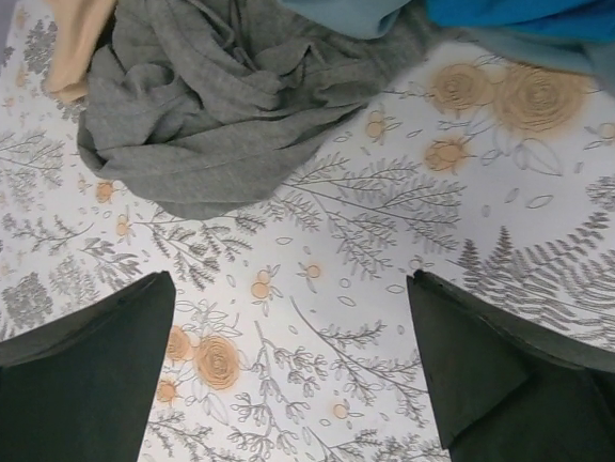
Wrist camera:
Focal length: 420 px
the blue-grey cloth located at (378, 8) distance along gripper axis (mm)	117
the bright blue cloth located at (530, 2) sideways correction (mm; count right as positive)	+102
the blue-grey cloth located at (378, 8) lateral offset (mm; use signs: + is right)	+39
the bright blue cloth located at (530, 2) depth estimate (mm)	176
